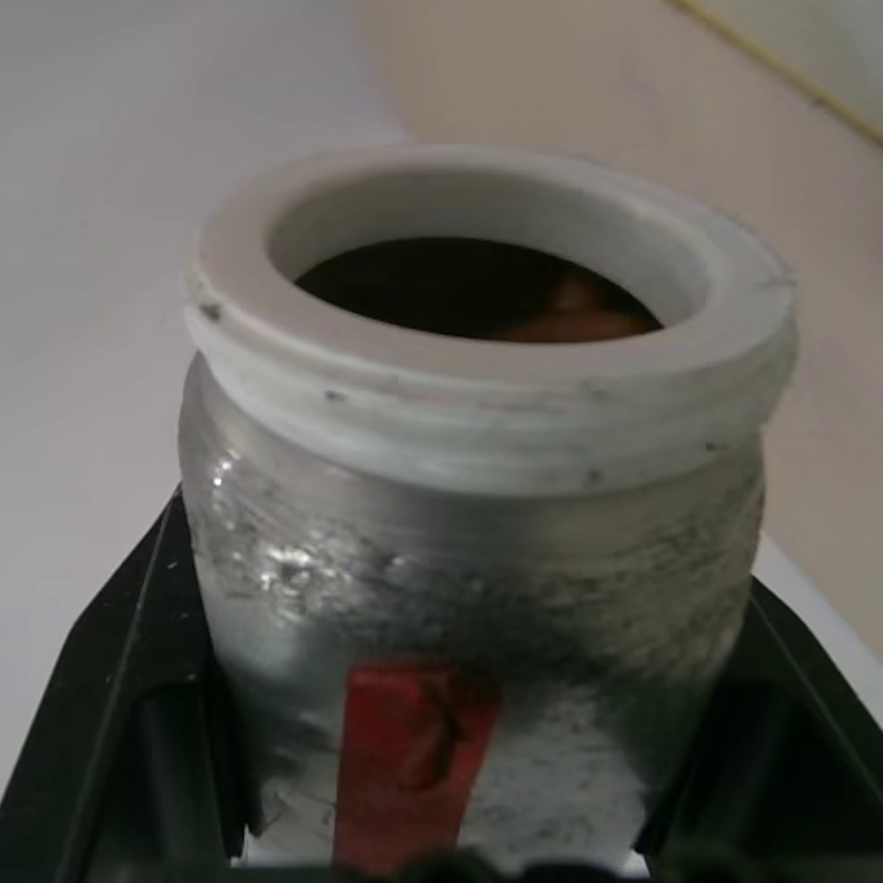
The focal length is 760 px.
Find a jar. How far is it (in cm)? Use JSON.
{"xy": [428, 556], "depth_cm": 5.2}
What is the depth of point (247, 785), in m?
0.067
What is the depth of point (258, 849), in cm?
7.1
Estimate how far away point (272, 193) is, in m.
0.061
